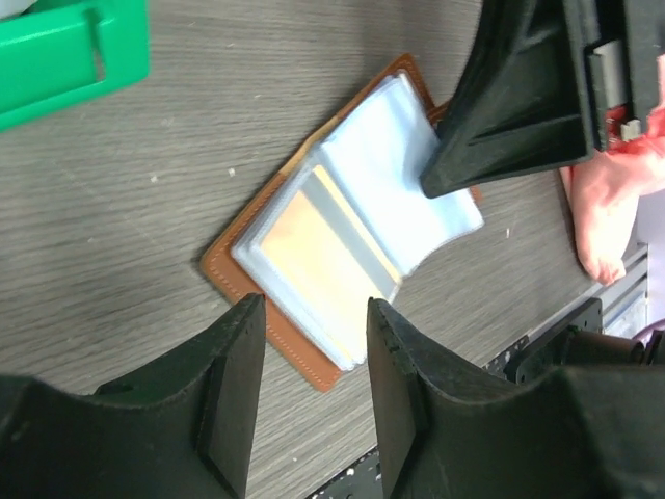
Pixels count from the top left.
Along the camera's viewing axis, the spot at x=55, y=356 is 6.0 inches out.
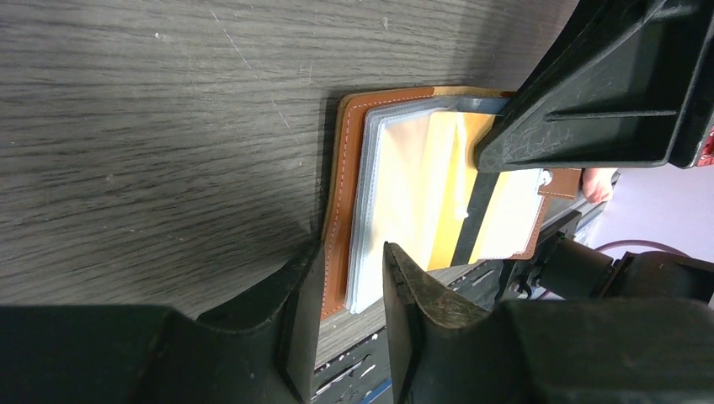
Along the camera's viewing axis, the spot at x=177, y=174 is 3.9 inches out.
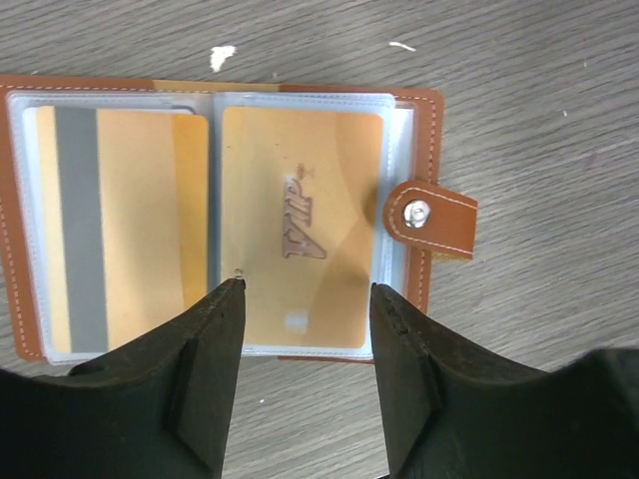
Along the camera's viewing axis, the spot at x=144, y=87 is 5.7 inches out.
